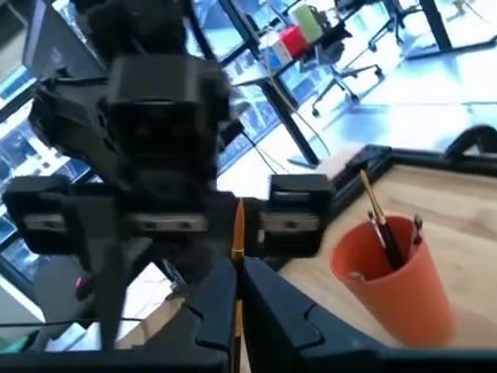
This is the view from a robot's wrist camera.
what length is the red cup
5.1 inches
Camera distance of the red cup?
11.9 inches
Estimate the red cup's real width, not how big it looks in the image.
2.9 inches
